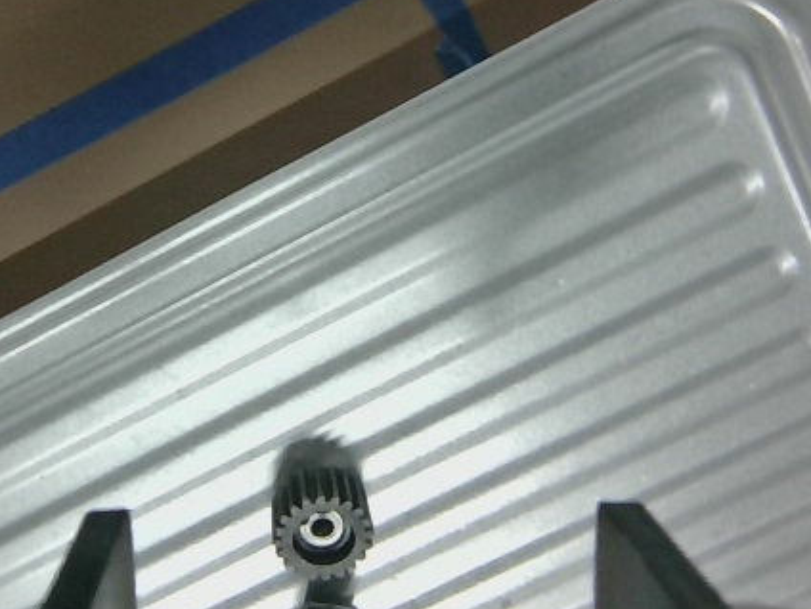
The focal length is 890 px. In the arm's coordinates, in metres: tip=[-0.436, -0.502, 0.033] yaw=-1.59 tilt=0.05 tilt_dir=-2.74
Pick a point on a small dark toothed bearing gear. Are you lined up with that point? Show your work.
Small dark toothed bearing gear: pixel (322, 519)
Spot straight below the gripper: (344, 452)
Offset right in the image ≈ -0.006 m
Offset up in the image ≈ -0.013 m
Image right, in the arm's axes = (cos(yaw), sin(yaw)) = (cos(-1.59), sin(-1.59)) = (-0.019, -1.000)
Image up, in the arm's axes = (-sin(yaw), cos(yaw)) = (1.000, -0.019)
Move = offset right * image right + offset up * image up = -0.006 * (-0.019, -1.000) + (-0.013) * (1.000, -0.019) = (-0.013, 0.006) m
Target = tip + move = (-0.436, -0.502) + (-0.013, 0.006) = (-0.449, -0.496) m
Distance to move = sqrt((-0.013)^2 + 0.006^2) = 0.014 m
Lined up (within 0.02 m)? 0.014 < 0.02, so yes
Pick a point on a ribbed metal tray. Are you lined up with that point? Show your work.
Ribbed metal tray: pixel (593, 274)
Spot straight below the gripper: (344, 452)
Offset right in the image ≈ 0.053 m
Offset up in the image ≈ 0.039 m
Image right, in the arm's axes = (cos(yaw), sin(yaw)) = (cos(-1.59), sin(-1.59)) = (-0.019, -1.000)
Image up, in the arm's axes = (-sin(yaw), cos(yaw)) = (1.000, -0.019)
Move = offset right * image right + offset up * image up = 0.053 * (-0.019, -1.000) + 0.039 * (1.000, -0.019) = (0.038, -0.054) m
Target = tip + move = (-0.436, -0.502) + (0.038, -0.054) = (-0.398, -0.556) m
Distance to move = sqrt(0.038^2 + (-0.054)^2) = 0.066 m
Lined up (within 0.02 m)? 0.066 >= 0.02, so no
